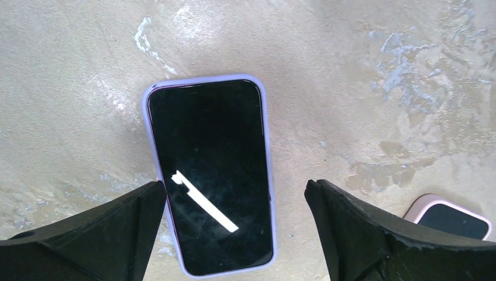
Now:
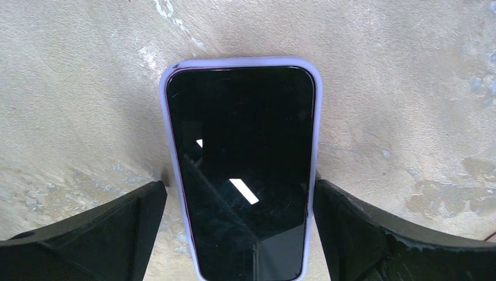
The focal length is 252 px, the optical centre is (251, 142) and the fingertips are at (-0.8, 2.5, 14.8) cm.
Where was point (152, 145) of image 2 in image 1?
[136, 154]
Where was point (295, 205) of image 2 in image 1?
[259, 191]
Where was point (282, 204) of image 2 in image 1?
[248, 191]
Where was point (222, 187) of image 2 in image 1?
[197, 182]
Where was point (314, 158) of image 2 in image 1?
[268, 152]
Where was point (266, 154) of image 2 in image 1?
[230, 151]
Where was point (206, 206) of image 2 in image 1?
[185, 201]
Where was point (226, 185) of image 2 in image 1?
[200, 180]
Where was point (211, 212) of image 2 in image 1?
[190, 206]
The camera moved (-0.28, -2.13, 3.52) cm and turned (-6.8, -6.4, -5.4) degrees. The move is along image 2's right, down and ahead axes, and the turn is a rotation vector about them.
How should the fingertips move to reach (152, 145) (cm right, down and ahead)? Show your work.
Same point in image 1: (136, 154)
Lens distortion: small
With the camera's turn undone = (136, 154) rotated by (6.8, 6.4, 5.4) degrees = (169, 115)
Shift in y = 115 − 145 = -30 px
Pixels from centre = 115 − 142 = -27 px
Depth = (focal length × move down − pixels from centre × move ahead) ÷ shift = (252 × (-2.13) − (-27) × 3.52) ÷ (-30) = (-536.76 − (-95.04)) ÷ (-30) = -441.72 ÷ (-30) = 14.7 cm
Right of the camera = (x − centre x) × depth ÷ focal length = (152 − 251) × 14.7 ÷ 252 = -5.8 cm
Down from the camera = (y − centre y) × depth ÷ focal length = (145 − 142) × 14.7 ÷ 252 = 0.2 cm
Offset = (right, down, depth) − fingertips = (-5.8, 0.2, 14.7) − (-0.8, 2.5, 14.8) = (-5.0, -2.3, -0.1) cm
Between the fingers? no
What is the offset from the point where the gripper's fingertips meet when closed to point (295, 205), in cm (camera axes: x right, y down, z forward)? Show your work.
Same point in image 1: (259, 191)
Lens distortion: small
With the camera's turn undone = (259, 191) rotated by (6.8, 6.4, 5.4) degrees = (284, 163)
Shift in y = 163 − 205 = -42 px
Pixels from centre = 163 − 142 = 21 px
Depth = (focal length × move down − pixels from centre × move ahead) ÷ shift = (252 × (-2.13) − 21 × 3.52) ÷ (-42) = (-536.76 − 73.92) ÷ (-42) = -610.68 ÷ (-42) = 14.5 cm
Right of the camera = (x − centre x) × depth ÷ focal length = (295 − 251) × 14.5 ÷ 252 = 2.5 cm
Down from the camera = (y − centre y) × depth ÷ focal length = (205 − 142) × 14.5 ÷ 252 = 3.6 cm
Offset = (right, down, depth) − fingertips = (2.5, 3.6, 14.5) − (-0.8, 2.5, 14.8) = (3.3, 1.1, -0.3) cm
Between the fingers? maybe
